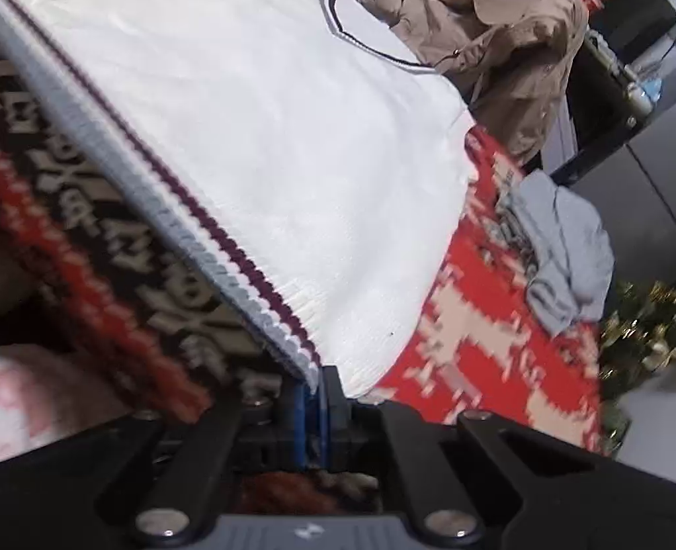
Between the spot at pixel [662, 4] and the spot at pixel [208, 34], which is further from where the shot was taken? spot at pixel [662, 4]
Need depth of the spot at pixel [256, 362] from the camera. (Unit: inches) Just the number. 8.3
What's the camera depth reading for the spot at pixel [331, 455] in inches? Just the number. 3.8
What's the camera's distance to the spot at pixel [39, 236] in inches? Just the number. 9.7
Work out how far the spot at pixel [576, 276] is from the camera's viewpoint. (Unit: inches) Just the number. 19.0
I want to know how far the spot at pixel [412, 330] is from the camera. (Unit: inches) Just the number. 10.5
